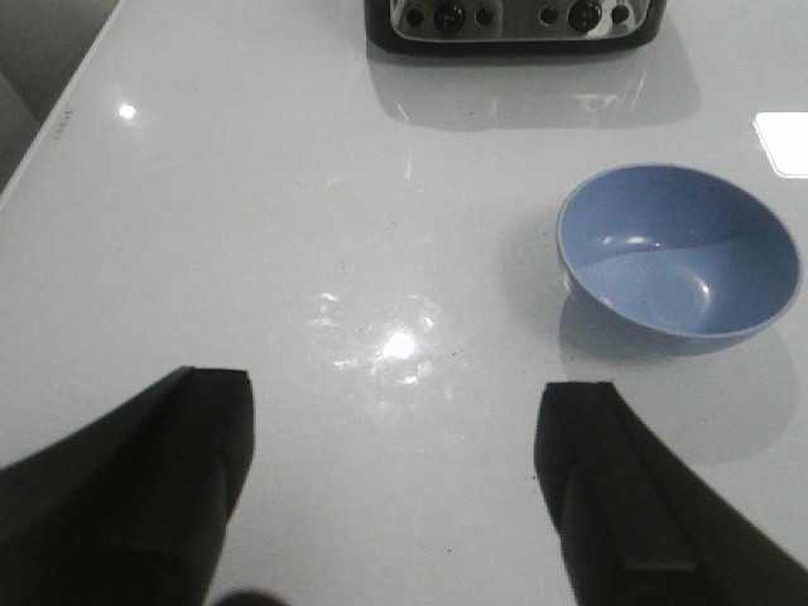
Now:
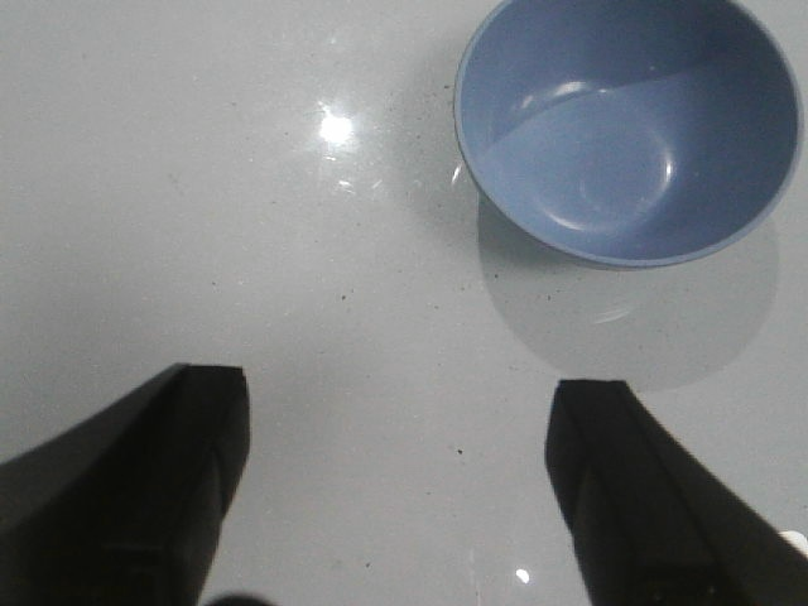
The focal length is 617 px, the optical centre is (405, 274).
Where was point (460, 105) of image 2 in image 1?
[560, 227]
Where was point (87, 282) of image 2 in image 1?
[269, 316]
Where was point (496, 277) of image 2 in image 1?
[572, 359]
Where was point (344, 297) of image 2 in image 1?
[454, 355]
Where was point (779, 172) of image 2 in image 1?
[787, 296]
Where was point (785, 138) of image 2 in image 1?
[791, 278]
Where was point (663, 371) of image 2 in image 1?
[703, 447]
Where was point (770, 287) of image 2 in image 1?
[790, 400]
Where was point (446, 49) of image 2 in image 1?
[545, 212]
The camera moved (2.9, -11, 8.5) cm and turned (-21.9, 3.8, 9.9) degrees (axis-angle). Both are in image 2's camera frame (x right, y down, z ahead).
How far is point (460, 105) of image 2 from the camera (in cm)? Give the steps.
In image 1: (560, 227)
Lens distortion: small
With the camera's turn undone = (560, 227) rotated by (21.9, -3.8, -9.9) degrees = (499, -53)
Parallax in y = -53 - 105 = -158 px
Pixels from centre = -53 - 274 = -327 px
Depth = (focal length · move down - pixels from centre · move ahead) / parallax = (617 · (-11) - (-327) · 8.5) / (-158) = (-6787 - (-2779.5)) / (-158) = -4007.5 / (-158) = 25.4 cm
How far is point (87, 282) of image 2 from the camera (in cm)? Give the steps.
In image 1: (269, 316)
Lens distortion: small
With the camera's turn undone = (269, 316) rotated by (21.9, -3.8, -9.9) degrees = (207, 102)
Parallax in y = 102 - 282 = -180 px
Pixels from centre = 102 - 274 = -172 px
Depth = (focal length · move down - pixels from centre · move ahead) / parallax = (617 · (-11) - (-172) · 8.5) / (-180) = (-6787 - (-1462)) / (-180) = -5325 / (-180) = 29.6 cm
